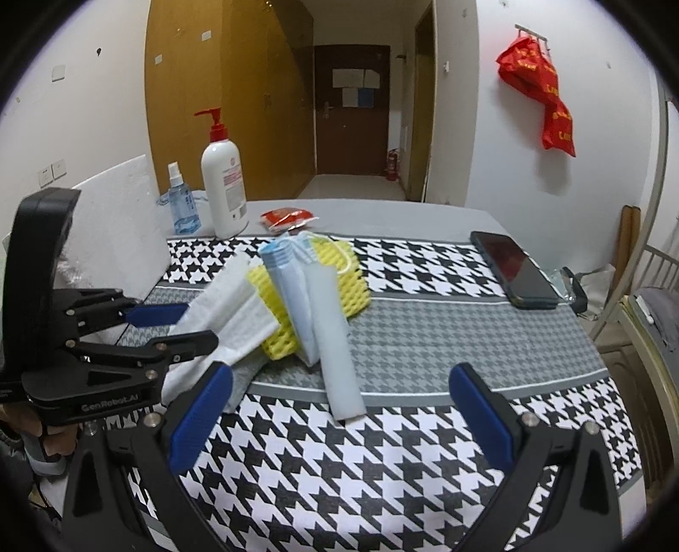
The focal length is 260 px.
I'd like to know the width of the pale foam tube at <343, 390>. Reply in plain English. From the image, the width of the pale foam tube at <343, 390> is estimated at 20 millimeters.
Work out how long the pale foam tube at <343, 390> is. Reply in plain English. In real life, the pale foam tube at <343, 390> is about 105 millimeters long.
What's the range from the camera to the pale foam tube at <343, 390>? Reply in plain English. The camera depth at the pale foam tube at <343, 390> is 156 millimeters.
